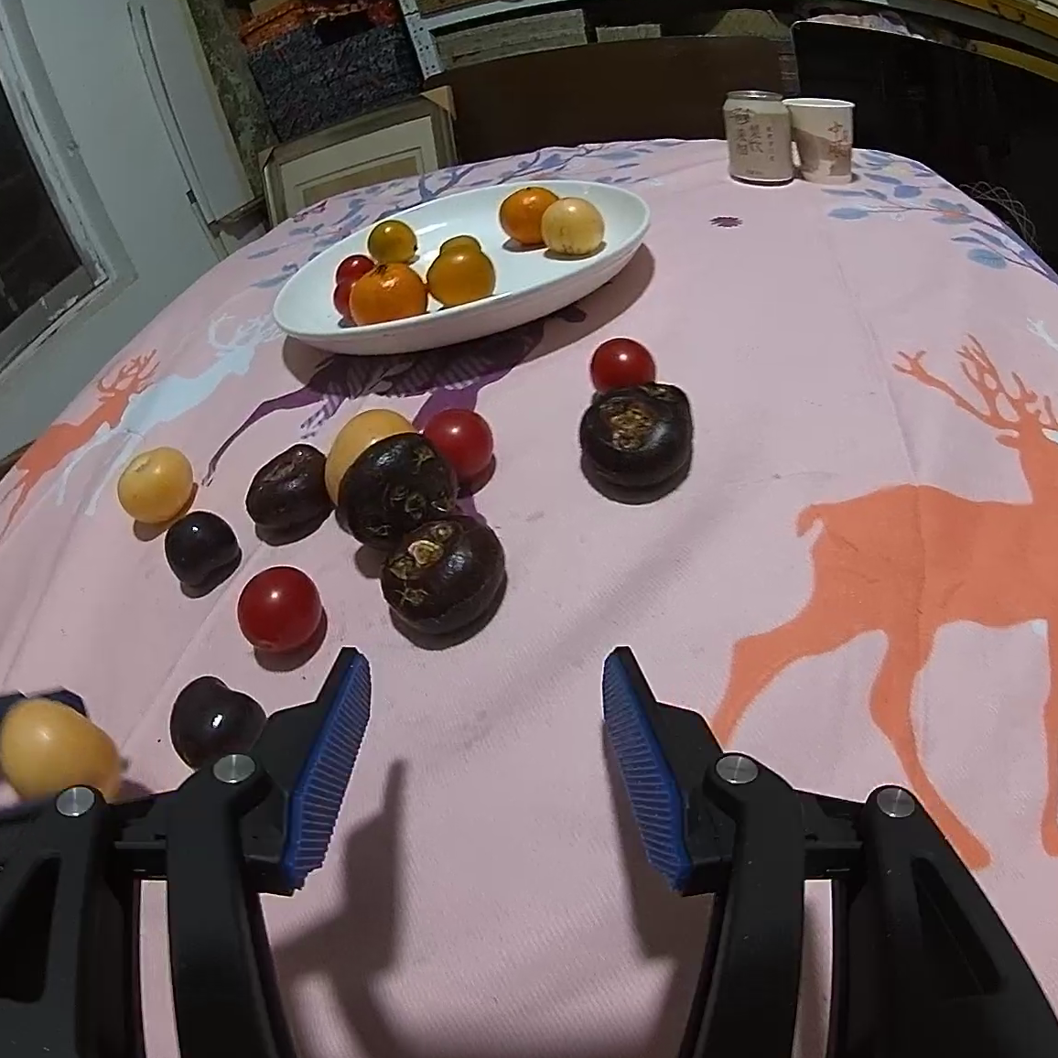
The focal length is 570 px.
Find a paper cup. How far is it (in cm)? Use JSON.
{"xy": [817, 120], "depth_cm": 35.4}
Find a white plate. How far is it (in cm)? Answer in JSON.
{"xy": [538, 289], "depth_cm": 25.3}
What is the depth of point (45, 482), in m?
0.336
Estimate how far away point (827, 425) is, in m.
0.196
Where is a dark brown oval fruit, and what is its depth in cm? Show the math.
Pixel: (441, 578)
Edge pixels: (390, 605), (500, 545)
Size in pixels = √((500 − 390)² + (605 − 545)²) = 125 px
True size ≈ 3.9 cm
Depth = focal length × true size ÷ size in pixels = 570 × 3.9 ÷ 125 = 17.8 cm
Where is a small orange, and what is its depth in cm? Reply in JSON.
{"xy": [391, 293], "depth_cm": 29.1}
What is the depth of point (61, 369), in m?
1.078
